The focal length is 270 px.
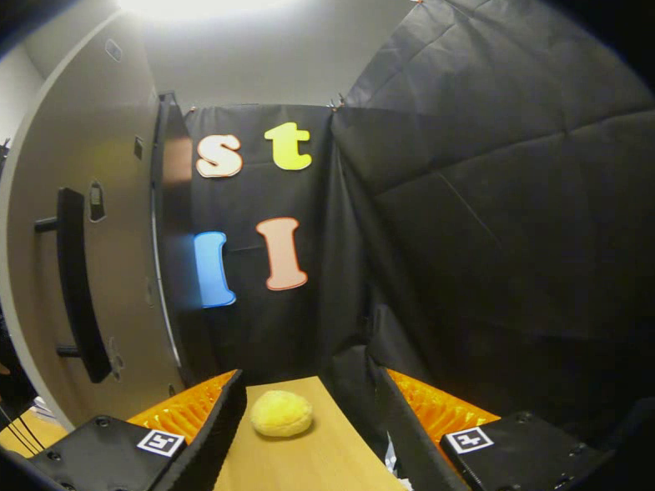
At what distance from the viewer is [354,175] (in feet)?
3.329

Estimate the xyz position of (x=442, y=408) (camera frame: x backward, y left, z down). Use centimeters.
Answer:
(-8.7, -5.2, 7.8)

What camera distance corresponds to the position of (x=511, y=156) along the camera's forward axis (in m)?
0.335

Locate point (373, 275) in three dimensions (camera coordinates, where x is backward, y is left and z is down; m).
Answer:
(-1.026, -0.182, 0.132)

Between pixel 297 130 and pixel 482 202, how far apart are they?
0.951m

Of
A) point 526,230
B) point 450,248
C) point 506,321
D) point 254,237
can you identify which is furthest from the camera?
point 254,237

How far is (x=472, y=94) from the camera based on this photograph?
1.222 ft

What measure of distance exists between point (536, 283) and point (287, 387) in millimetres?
812

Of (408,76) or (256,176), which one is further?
(256,176)

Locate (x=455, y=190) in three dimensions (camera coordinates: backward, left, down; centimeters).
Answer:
(-48.6, -26.2, -13.0)

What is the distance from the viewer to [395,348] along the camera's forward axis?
899 mm

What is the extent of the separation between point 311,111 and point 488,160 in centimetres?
101.6

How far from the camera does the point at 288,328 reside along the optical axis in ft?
3.209

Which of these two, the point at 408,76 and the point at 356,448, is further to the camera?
the point at 408,76

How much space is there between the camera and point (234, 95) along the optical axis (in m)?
1.067

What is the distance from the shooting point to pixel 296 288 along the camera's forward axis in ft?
3.326

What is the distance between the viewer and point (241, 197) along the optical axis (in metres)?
0.976

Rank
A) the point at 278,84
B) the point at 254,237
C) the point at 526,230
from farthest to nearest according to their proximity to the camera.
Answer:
the point at 278,84 > the point at 254,237 > the point at 526,230

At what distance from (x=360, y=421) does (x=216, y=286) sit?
0.856 metres

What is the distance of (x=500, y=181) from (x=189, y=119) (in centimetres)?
117.1

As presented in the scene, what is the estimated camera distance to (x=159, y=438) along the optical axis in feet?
0.167

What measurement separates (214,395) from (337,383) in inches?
41.24

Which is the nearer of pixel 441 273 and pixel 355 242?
pixel 441 273
